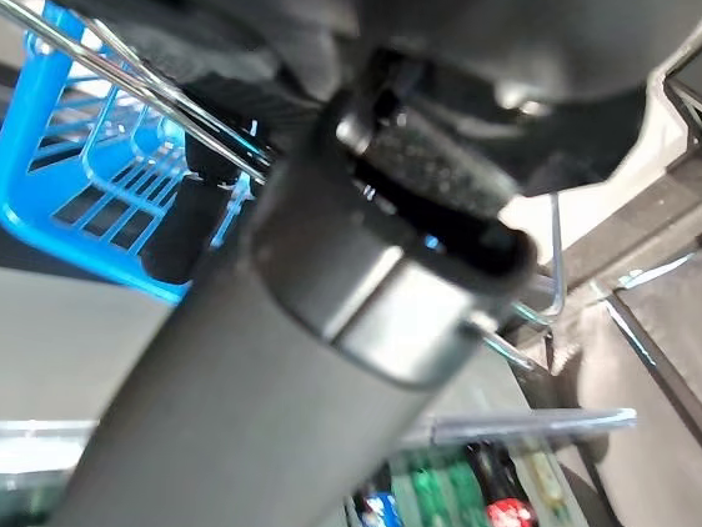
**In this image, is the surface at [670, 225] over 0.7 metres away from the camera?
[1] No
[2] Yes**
[2] Yes

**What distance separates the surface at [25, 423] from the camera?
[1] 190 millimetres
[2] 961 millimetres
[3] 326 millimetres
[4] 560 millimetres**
[3] 326 millimetres

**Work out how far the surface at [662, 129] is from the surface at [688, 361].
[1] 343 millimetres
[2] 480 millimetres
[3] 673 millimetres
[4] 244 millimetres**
[3] 673 millimetres

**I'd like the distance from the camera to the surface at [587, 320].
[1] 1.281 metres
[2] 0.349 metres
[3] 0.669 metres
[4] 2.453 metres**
[1] 1.281 metres

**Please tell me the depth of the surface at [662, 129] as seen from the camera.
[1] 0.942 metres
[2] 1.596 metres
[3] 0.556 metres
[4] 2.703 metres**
[1] 0.942 metres

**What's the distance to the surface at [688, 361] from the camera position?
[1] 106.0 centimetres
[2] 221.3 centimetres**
[1] 106.0 centimetres

